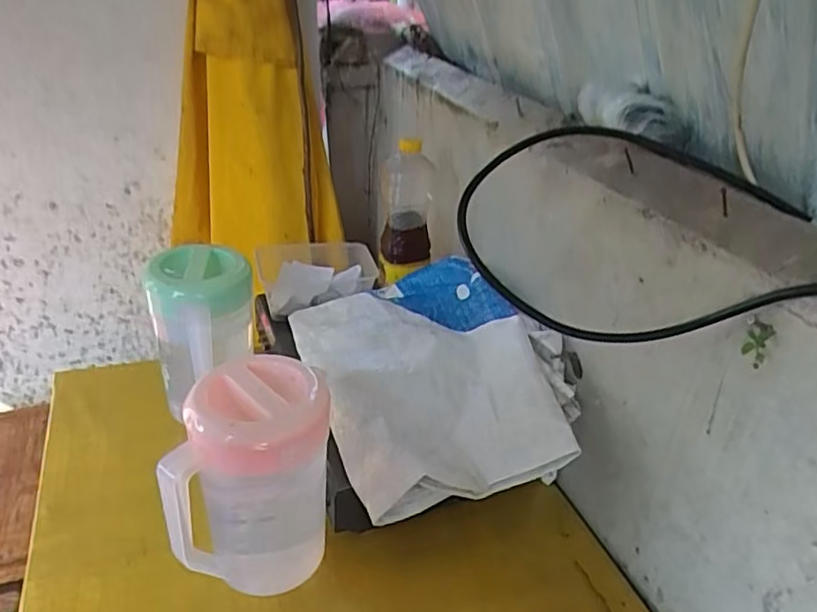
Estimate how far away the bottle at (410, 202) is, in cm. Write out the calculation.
Edges: (407, 137), (401, 278)
Real size: about 19.3 cm
Size in the image = sqrt((407 - 401)^2 + (278 - 137)^2) = 141 px
Focal length: about 630 px
Depth = focal length * real size / size in the image = 630 * 19.3 / 141 = 86.2 cm
